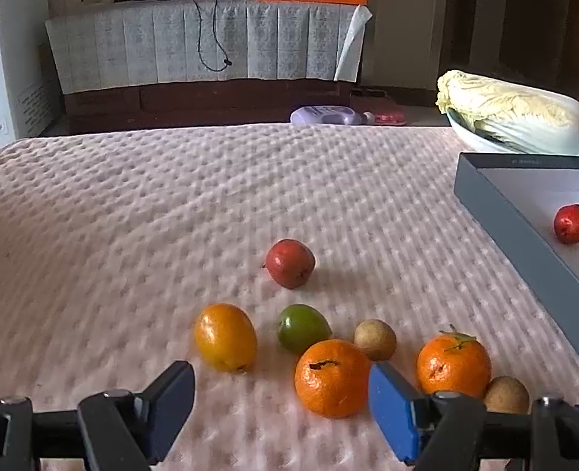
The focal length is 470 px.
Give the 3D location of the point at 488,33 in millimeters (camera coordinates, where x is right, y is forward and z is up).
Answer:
(1553, 3190, 1598)

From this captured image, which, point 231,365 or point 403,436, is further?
point 231,365

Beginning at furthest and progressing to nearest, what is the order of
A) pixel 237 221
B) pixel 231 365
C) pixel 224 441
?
pixel 237 221 > pixel 231 365 > pixel 224 441

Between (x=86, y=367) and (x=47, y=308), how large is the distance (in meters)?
0.064

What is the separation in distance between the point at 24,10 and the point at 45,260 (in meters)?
1.708

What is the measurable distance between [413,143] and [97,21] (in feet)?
4.999

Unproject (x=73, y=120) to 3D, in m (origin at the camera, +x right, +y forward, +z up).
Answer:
(-0.906, 1.779, 0.495)

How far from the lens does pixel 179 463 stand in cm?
19.7

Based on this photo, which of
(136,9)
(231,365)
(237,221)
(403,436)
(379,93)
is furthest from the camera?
(379,93)

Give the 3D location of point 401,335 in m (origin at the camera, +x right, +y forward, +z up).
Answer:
(0.069, 0.277, -0.060)

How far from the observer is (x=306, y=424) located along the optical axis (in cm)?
22.1

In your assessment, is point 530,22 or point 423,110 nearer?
point 423,110

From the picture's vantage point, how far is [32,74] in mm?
1625

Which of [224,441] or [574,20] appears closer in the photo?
[224,441]

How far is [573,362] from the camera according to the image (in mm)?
254

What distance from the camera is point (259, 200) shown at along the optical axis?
41.0 cm

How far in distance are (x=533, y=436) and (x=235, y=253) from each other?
281 millimetres

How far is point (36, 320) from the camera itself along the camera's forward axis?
268 millimetres

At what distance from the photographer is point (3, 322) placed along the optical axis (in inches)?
10.42

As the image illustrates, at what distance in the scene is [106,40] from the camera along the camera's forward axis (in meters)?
1.603

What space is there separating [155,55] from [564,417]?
1.831 metres

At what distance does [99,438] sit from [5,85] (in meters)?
1.772

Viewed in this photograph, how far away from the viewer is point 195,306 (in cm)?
29.2
